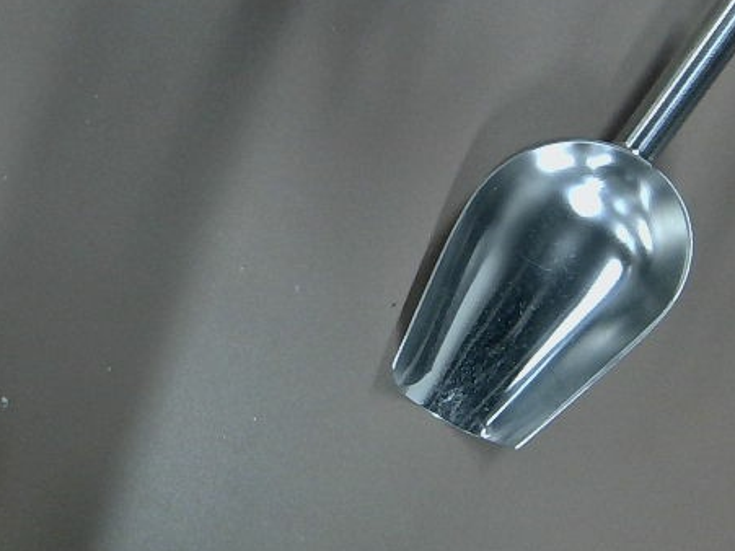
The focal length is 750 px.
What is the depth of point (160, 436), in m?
0.348
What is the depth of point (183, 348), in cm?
34.7
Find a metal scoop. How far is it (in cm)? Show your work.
Pixel: (563, 264)
Edge pixels: (562, 142), (685, 275)
Size in pixels = √((685 - 562)² + (275 - 142)²) = 181 px
Real size ≈ 7.7 cm
Depth = focal length × real size / size in pixels = 750 × 7.7 / 181 = 31.9 cm
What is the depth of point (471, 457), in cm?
35.8
